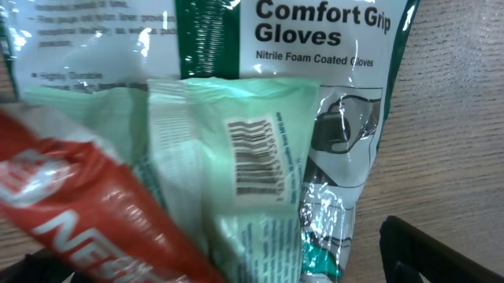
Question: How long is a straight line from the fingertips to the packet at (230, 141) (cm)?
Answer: I'd put it at 4.1 cm.

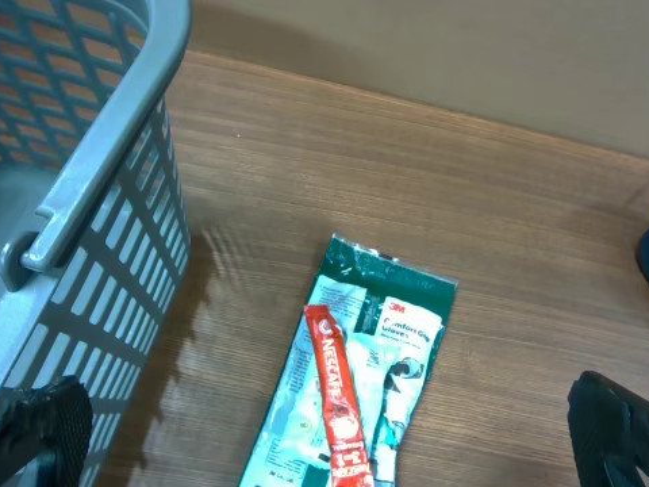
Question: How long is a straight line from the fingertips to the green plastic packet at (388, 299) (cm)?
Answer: I'd put it at 34.2 cm.

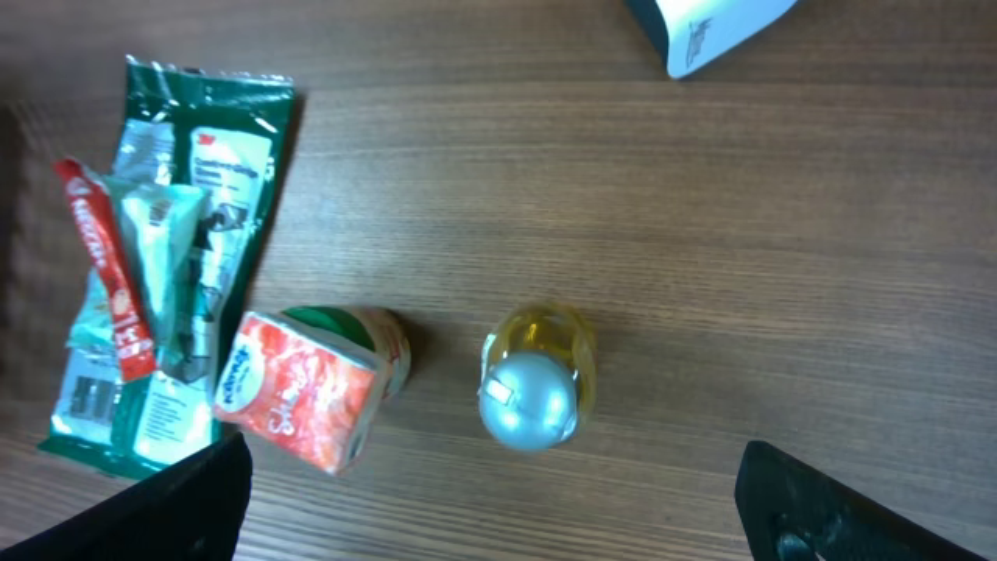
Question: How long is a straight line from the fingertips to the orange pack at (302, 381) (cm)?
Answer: I'd put it at 16.1 cm.

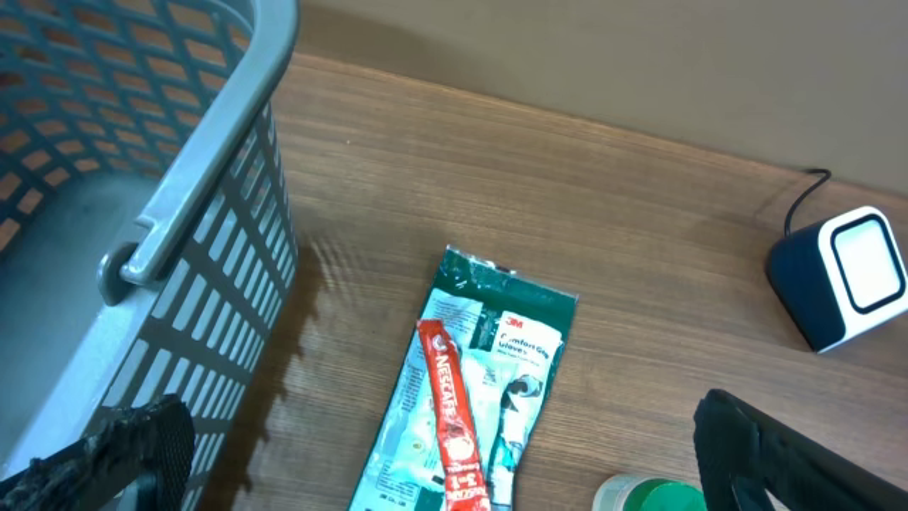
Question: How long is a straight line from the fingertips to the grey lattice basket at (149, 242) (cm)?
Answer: I'd put it at 12.0 cm.

